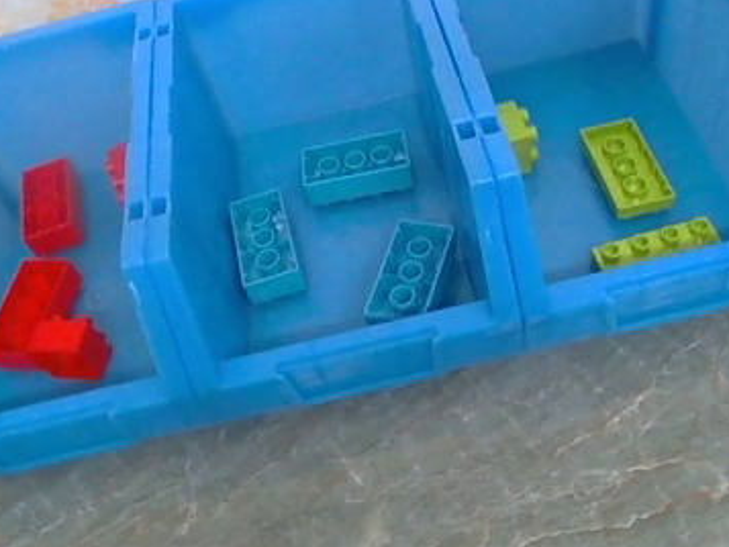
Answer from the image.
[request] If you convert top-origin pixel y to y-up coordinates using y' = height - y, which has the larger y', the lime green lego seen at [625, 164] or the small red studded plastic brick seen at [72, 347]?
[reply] The lime green lego
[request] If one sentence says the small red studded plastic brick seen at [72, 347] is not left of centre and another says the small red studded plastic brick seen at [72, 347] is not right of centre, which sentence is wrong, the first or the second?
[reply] The first
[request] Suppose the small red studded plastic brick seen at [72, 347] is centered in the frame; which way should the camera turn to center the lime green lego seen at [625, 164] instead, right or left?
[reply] Right
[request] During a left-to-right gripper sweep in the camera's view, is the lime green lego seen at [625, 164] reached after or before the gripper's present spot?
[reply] After
